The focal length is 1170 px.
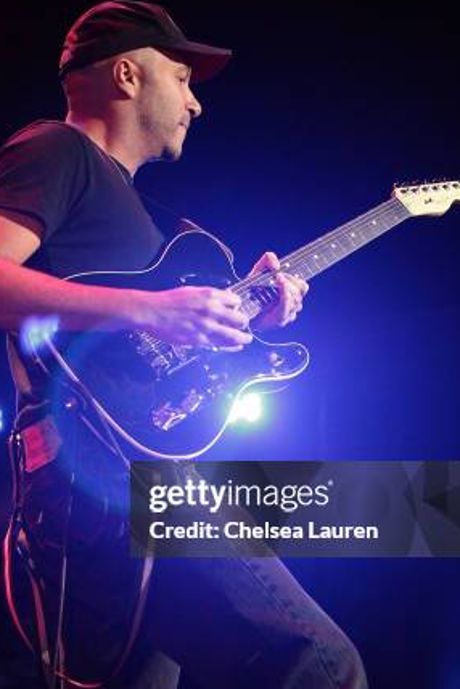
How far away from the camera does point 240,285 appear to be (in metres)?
2.48

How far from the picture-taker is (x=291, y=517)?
290 cm

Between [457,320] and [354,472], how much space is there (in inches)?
73.8

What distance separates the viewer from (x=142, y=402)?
7.27 feet

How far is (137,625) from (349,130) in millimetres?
2586

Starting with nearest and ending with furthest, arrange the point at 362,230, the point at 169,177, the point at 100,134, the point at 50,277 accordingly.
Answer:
1. the point at 50,277
2. the point at 100,134
3. the point at 362,230
4. the point at 169,177

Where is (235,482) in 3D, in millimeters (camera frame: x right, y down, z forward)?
(13, 316, 2674)

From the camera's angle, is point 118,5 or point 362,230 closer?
point 118,5

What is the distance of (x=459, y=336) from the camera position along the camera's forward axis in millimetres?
4919

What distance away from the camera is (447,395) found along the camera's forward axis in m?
4.90

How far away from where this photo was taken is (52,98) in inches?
166

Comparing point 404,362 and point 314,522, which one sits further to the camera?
point 404,362

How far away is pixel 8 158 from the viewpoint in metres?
2.17

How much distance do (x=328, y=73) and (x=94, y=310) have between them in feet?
7.78

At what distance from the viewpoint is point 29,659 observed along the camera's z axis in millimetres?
5064

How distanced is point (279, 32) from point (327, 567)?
2.26 m

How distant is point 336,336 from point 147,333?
2.62m

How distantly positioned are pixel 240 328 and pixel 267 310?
24cm

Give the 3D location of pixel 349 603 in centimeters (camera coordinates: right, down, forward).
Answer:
(50, 109, 494)

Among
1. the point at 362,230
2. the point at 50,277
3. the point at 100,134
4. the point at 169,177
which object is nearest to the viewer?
the point at 50,277

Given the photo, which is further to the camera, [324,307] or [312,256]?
[324,307]

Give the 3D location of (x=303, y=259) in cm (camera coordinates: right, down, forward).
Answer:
(17, -20, 273)

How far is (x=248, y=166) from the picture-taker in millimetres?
4296
